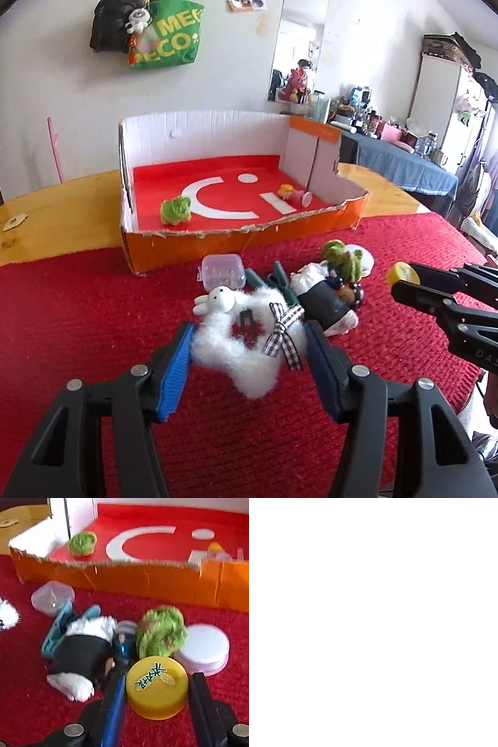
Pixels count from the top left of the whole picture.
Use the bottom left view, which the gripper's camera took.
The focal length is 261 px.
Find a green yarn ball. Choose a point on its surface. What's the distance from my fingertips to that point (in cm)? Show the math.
Where the fingertips would meet: at (157, 685), depth ≈ 12.9 cm
Green yarn ball: at (161, 631), depth ≈ 16.7 cm
Forward = object depth - fingertip depth = 16.7 - 12.9 = 3.8 cm
Right of the fingertips ≈ 0.3 cm
Down from the fingertips ≈ -2.5 cm
Straight-line distance = √(forward² + right² + down²) = √(3.8² + 0.3² + (-2.5)²) = 4.6 cm
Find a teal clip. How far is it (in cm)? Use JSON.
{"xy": [57, 631], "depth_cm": 19.3}
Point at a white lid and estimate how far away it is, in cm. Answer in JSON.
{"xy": [204, 655], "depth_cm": 16.9}
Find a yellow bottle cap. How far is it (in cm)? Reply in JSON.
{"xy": [157, 687], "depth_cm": 11.4}
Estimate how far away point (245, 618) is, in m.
0.215
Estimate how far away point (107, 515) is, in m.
0.405
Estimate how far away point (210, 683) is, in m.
0.165
